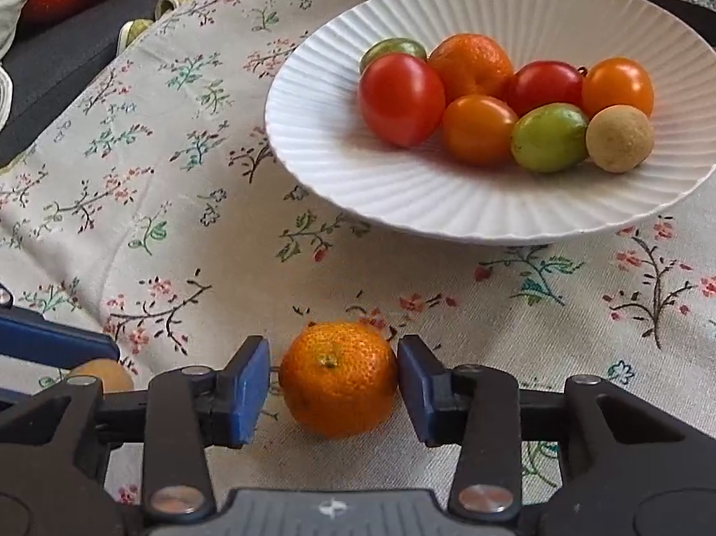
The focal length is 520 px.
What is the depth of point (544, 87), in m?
0.21
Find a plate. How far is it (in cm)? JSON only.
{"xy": [475, 211], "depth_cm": 17.5}
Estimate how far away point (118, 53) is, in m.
0.43
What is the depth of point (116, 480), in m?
0.17
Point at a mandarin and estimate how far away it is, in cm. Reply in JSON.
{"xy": [338, 377], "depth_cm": 13.4}
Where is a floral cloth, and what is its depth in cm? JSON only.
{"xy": [685, 310], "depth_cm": 15.3}
